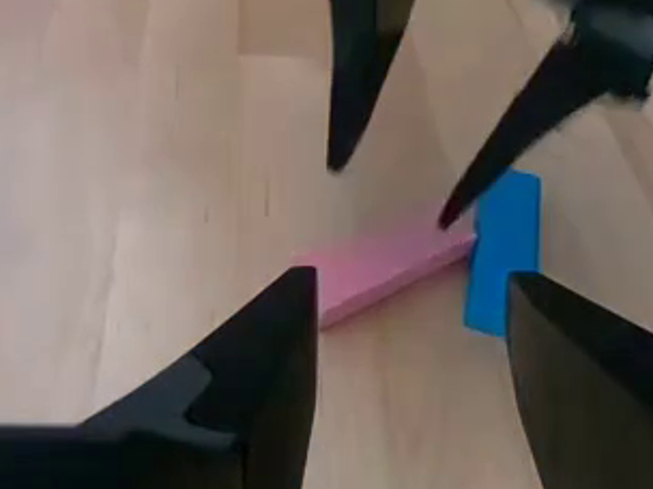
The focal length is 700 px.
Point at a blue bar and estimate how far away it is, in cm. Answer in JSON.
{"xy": [501, 247], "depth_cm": 27.2}
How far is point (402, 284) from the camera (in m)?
0.264
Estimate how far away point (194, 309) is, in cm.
25.1
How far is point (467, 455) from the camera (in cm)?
23.0
